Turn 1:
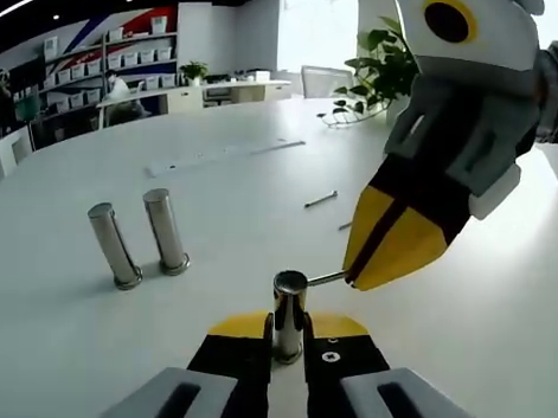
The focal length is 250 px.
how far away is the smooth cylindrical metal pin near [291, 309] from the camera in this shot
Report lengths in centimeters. 10 centimetres
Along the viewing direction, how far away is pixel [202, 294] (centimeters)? 16 centimetres
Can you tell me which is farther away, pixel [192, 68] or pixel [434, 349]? pixel [192, 68]
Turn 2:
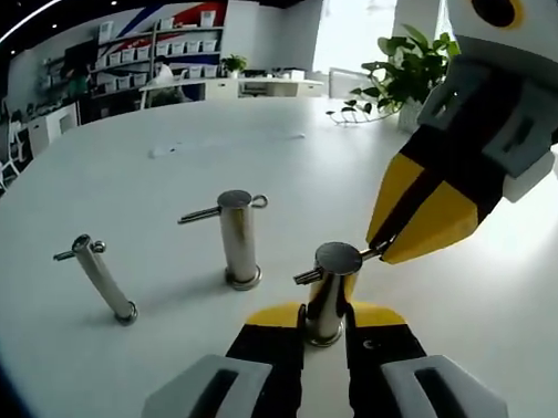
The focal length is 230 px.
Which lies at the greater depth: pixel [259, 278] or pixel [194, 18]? pixel [194, 18]
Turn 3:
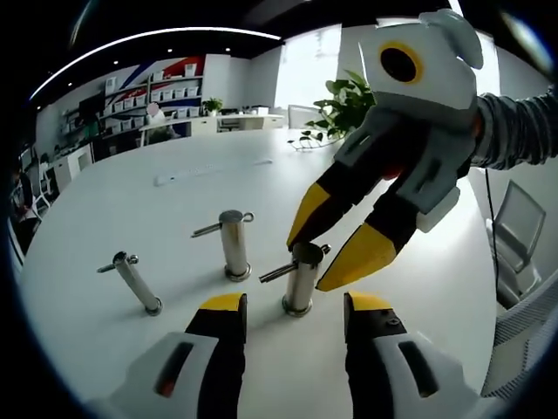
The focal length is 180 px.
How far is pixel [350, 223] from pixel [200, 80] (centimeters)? 543 centimetres
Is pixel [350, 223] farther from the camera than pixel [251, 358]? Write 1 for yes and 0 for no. 1
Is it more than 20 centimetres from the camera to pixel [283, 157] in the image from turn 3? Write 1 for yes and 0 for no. 1
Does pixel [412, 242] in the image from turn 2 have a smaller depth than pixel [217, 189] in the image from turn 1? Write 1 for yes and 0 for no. 1
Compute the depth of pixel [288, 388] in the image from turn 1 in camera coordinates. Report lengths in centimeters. 11 centimetres
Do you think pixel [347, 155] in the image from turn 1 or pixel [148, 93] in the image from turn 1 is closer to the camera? pixel [347, 155] in the image from turn 1
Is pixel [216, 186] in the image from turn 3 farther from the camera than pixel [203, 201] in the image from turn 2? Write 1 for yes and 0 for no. 1
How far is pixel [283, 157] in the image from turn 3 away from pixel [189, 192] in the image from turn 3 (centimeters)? 31 centimetres
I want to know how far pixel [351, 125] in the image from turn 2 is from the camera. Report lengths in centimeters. 60 centimetres
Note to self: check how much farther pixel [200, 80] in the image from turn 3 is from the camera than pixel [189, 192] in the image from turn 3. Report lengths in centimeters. 321 centimetres
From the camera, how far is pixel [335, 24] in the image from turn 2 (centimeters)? 295 centimetres
